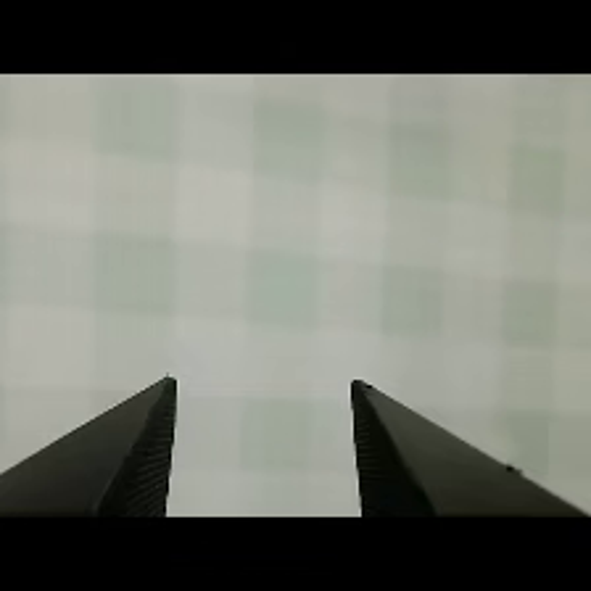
the spot at (122, 159)/the spot at (558, 114) farther from lens = the spot at (558, 114)
camera range to the spot at (534, 344) = 15.1 inches
sensor-to-spot at (222, 304) distance = 13.1 inches
